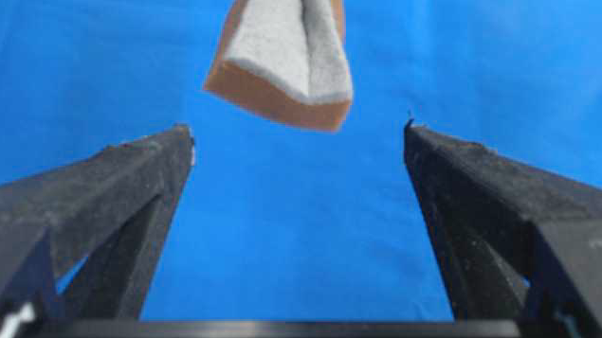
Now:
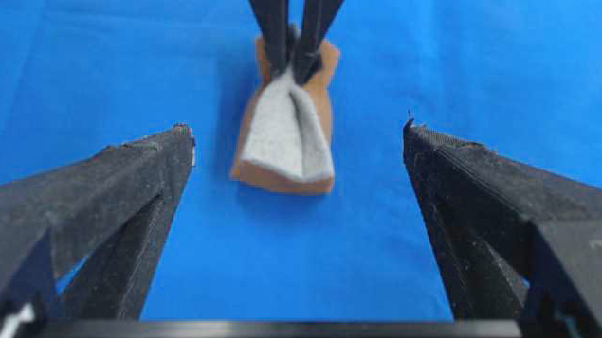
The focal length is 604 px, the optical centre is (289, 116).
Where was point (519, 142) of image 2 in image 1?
[512, 148]
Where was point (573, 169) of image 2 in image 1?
hidden
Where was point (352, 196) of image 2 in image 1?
[342, 198]
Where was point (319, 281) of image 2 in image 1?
[306, 285]
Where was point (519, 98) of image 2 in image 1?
[515, 103]
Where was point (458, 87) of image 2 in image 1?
[453, 88]
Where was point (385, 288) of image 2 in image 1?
[372, 294]
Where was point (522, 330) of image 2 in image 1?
on the gripper
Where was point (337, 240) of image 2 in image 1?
[326, 243]
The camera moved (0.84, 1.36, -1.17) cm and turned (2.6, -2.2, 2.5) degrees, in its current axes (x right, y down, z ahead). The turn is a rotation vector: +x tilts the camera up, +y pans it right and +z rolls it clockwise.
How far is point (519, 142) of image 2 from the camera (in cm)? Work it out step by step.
In image 1: (512, 148)
Lens distortion: small
Corrected for the turn = (512, 148) rotated by (-2.6, 2.2, -2.5) degrees = (541, 166)
Disparity in y = 166 - 142 = 24 px
Pixels from centre = 166 - 116 = 50 px
Depth = (focal length · move down - pixels from centre · move ahead) / disparity = (604 · 1.36 - 50 · (-1.17)) / 24 = (821.44 - (-58.5)) / 24 = 879.94 / 24 = 36.7 cm
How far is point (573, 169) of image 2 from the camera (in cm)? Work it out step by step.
In image 1: hidden, so can't triangulate
Depth ≈ 35.3 cm
